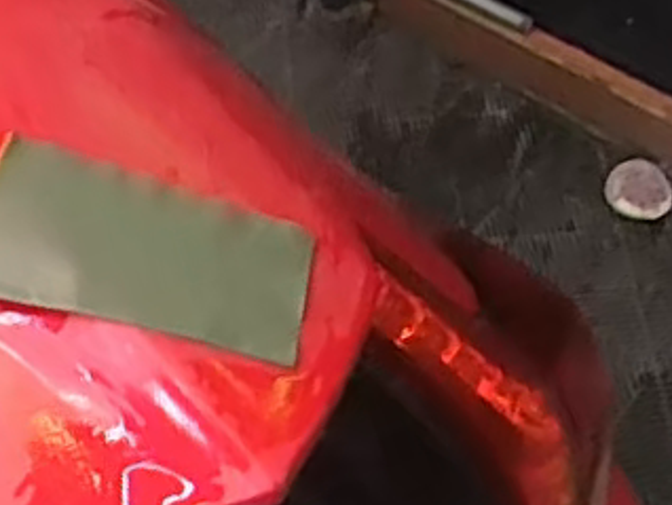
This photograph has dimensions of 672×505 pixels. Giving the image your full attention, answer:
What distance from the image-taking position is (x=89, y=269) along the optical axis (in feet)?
1.361

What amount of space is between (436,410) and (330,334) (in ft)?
0.819

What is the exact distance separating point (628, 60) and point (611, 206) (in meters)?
0.276

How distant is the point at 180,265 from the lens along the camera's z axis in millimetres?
424

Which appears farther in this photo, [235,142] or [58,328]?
[235,142]

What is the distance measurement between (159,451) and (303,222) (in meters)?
0.123

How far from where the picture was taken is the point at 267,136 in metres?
0.508

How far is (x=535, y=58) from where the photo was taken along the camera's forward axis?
2403 mm

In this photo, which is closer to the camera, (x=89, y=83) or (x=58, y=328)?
(x=58, y=328)

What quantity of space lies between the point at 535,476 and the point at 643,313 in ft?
4.808

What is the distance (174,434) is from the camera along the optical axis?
1.256 ft

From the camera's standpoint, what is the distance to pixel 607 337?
2183mm

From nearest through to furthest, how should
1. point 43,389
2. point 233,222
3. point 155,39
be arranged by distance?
point 43,389, point 233,222, point 155,39

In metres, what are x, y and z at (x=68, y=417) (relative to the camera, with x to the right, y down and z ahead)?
(-0.086, 0.053, 0.385)

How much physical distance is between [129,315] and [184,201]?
58 millimetres

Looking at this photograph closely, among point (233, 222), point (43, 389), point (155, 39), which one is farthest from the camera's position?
point (155, 39)

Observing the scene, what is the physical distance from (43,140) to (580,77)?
6.638 feet

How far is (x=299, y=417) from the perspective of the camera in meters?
0.395

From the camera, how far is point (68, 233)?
421 mm

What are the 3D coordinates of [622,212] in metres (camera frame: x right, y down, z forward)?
(0.545, -0.076, 2.296)

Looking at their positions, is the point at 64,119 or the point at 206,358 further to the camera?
the point at 64,119

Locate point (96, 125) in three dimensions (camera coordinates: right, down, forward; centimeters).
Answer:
(-9.1, -4.8, 45.9)

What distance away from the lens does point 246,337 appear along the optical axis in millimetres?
411
